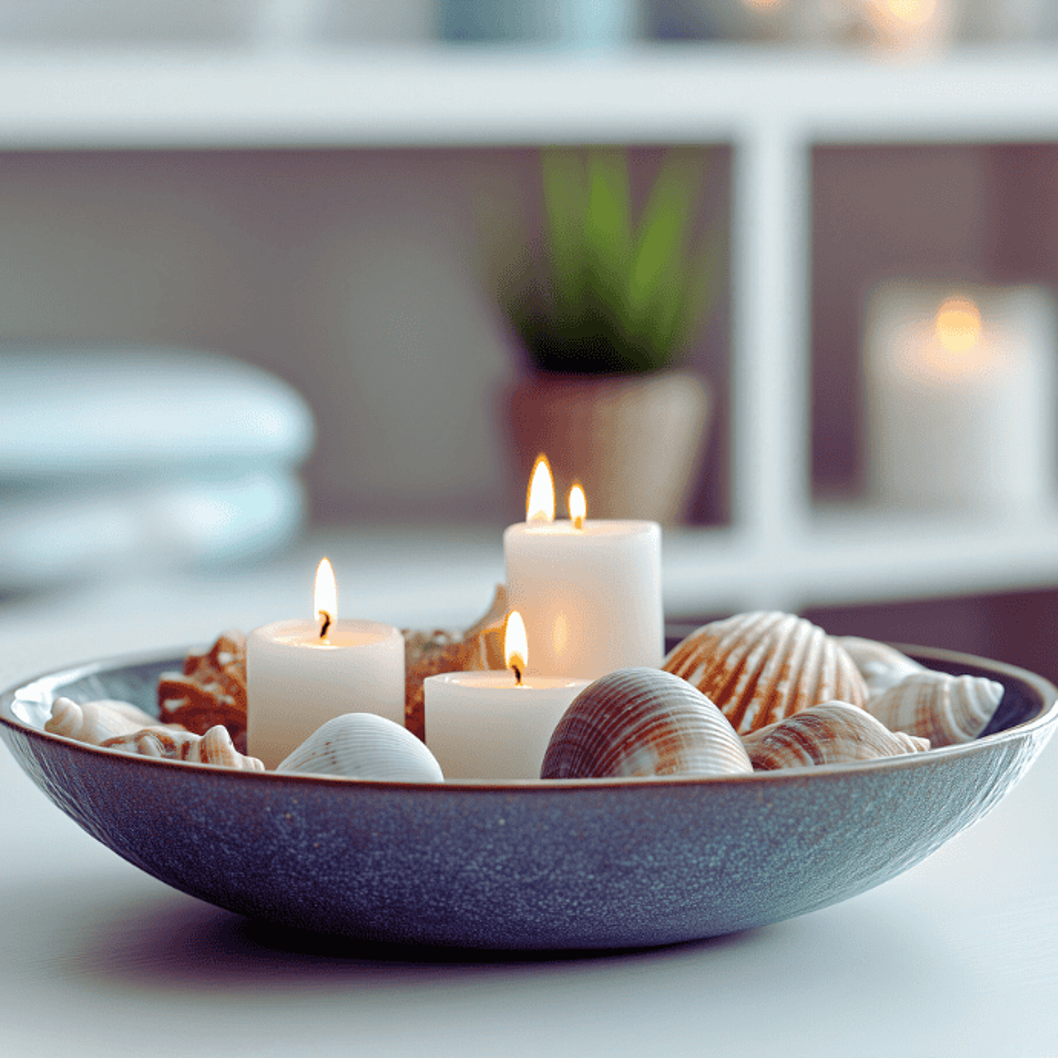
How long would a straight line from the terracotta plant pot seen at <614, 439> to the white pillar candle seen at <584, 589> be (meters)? 0.53 meters
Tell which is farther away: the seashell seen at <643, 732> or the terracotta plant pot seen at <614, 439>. the terracotta plant pot
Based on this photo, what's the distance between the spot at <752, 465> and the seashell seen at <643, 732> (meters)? 0.68 meters
